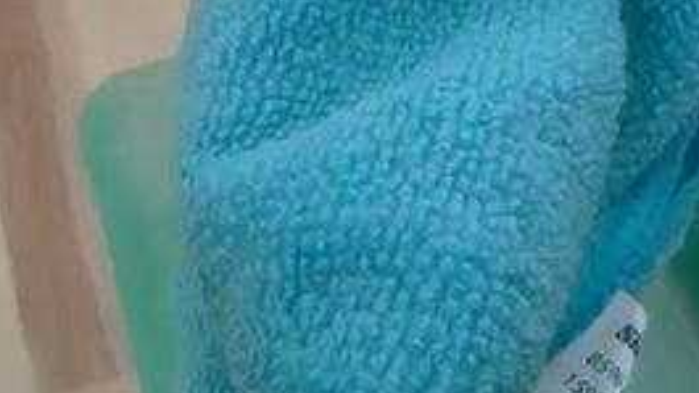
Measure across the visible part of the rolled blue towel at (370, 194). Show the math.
True size ≈ 5.9 cm
Edges: (182, 115), (612, 297)
Apparent size = √((612 - 182)² + (297 - 115)²) = 467 px
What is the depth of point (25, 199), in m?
0.317
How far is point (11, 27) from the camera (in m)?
0.352
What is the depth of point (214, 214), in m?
0.096
